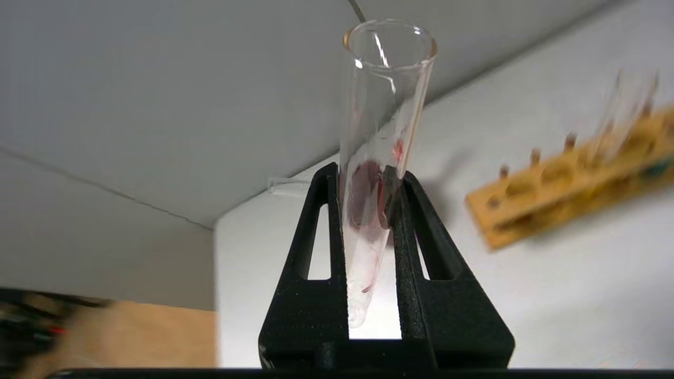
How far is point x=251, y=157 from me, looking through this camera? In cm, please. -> The camera is 50.2 centimetres from point x=251, y=157.
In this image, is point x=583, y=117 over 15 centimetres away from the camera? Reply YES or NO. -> YES
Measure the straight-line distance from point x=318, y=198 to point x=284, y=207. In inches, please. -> roughly 16.6 inches
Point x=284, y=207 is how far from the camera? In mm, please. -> The camera is 532 millimetres from point x=284, y=207.
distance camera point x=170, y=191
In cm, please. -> Somewhere near 52.7 centimetres.
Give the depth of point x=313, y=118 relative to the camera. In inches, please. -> Point x=313, y=118 sits about 18.2 inches away.
